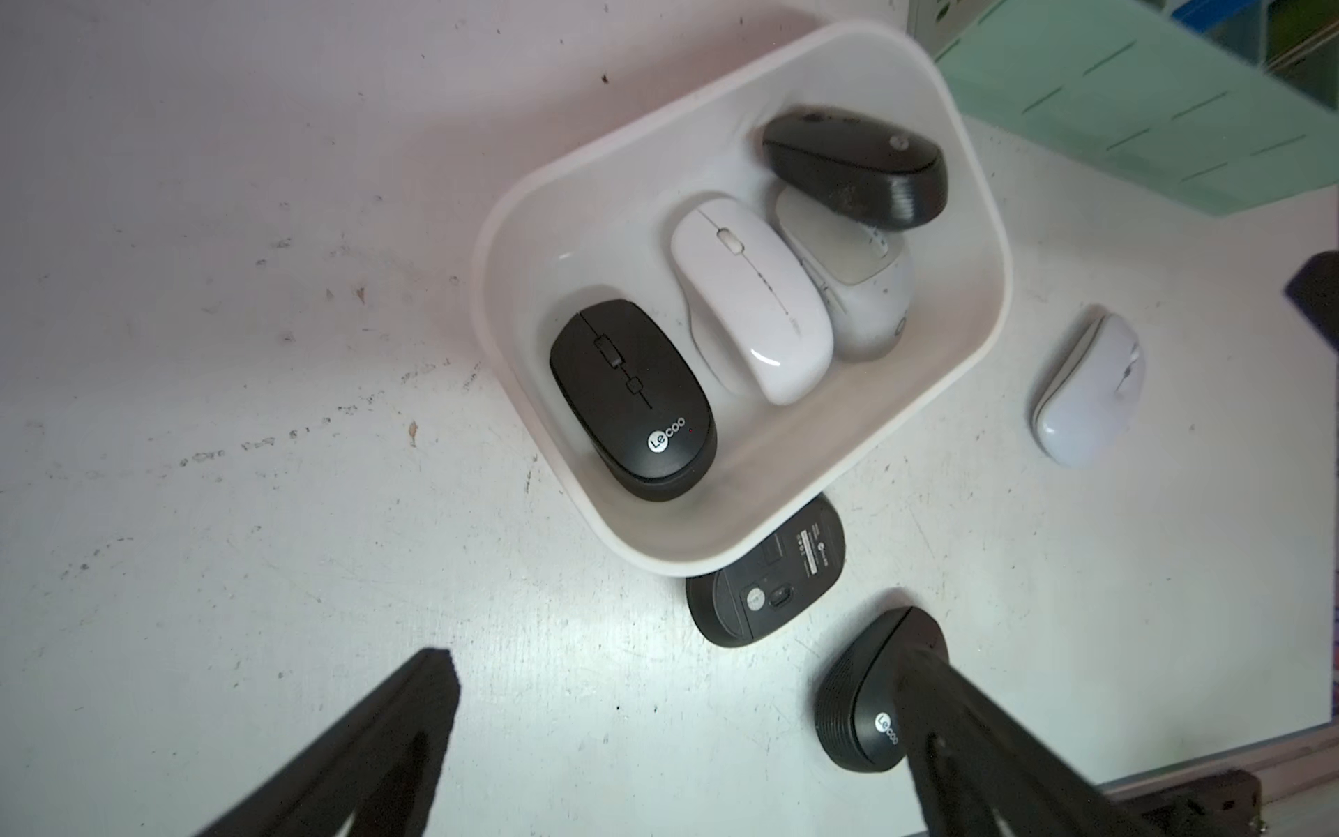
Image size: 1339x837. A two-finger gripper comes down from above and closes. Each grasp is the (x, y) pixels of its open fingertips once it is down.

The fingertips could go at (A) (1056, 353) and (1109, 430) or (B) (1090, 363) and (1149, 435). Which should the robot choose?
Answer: A

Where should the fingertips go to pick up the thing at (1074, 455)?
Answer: [[1056, 350], [1094, 464]]

